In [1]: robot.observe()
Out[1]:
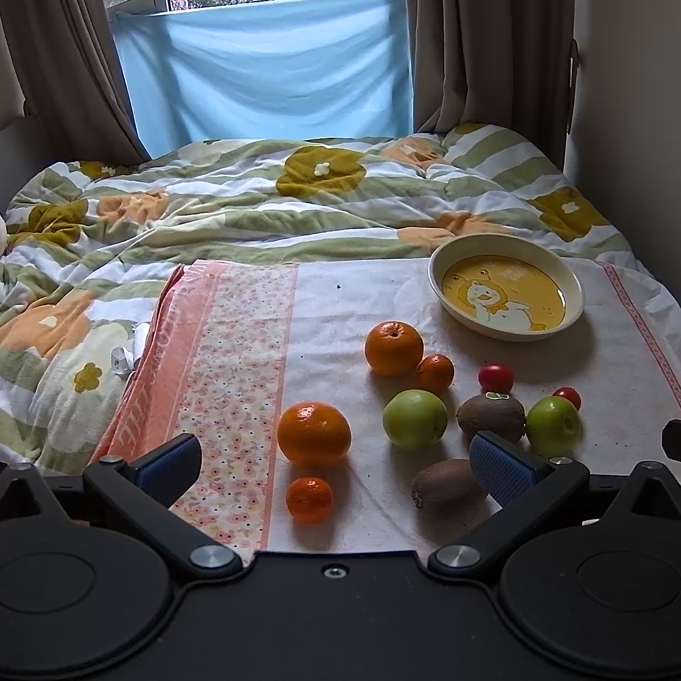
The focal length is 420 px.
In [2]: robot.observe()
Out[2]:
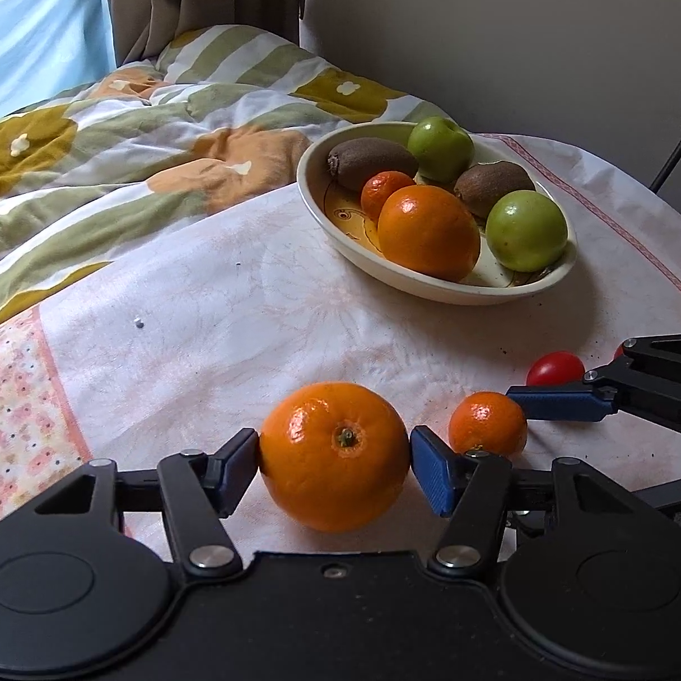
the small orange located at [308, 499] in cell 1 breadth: 39 millimeters
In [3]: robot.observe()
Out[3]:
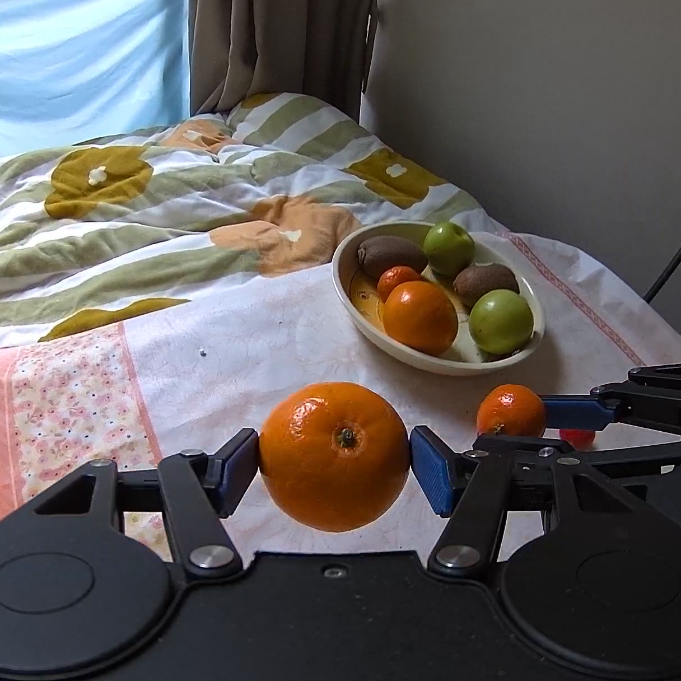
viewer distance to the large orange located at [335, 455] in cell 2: 136 millimeters
